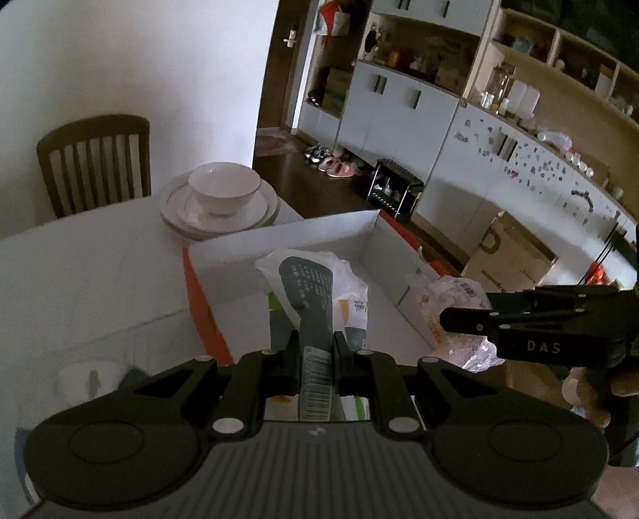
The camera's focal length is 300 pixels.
**Camera distance of the table at (80, 279) in feet? A rough figure will do.**
1 ft

**Which is further into the scene, the surface at (499, 89) or the surface at (439, 286)?**
the surface at (499, 89)

**If I'm looking through this camera, how far away is the surface at (450, 52) in feet? A rough figure will do.**
5 ft

**Need depth of the surface at (407, 73) from the camera. [feet] A rough figure will do.**
6 ft

**Guess how far the surface at (236, 152) is from the lens. [feet] A rough figure will do.**
4 ft

